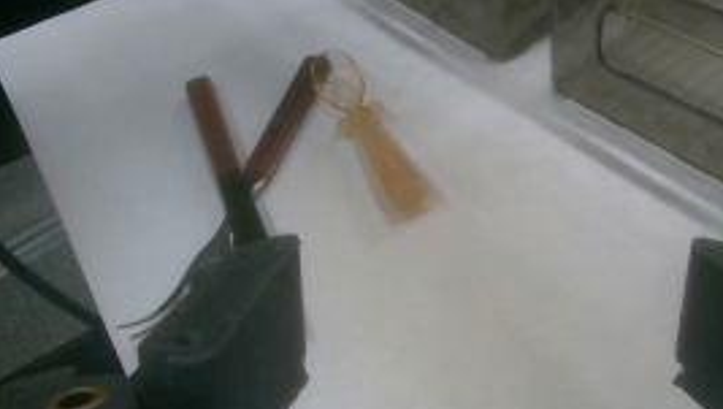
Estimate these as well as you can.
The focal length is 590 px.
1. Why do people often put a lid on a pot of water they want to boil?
To trap heat so it boils faster
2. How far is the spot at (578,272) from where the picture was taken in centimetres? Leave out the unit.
22.9
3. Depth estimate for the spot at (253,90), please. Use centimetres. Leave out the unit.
36.7
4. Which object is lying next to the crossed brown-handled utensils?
A tan-handled object with a clear round end is next to them.
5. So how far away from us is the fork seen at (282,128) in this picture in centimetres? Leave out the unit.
32.7
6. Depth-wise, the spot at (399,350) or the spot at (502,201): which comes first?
spot at (399,350)
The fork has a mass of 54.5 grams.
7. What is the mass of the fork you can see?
The fork has a mass of 54.5 grams.
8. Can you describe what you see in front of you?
I see a fork and another brown-handled utensil crossing each other, a tan object with a clear round end beside them on a pale surface, bins at the upper right, and dark gripper jaws at the bottom.
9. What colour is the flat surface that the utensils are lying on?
White
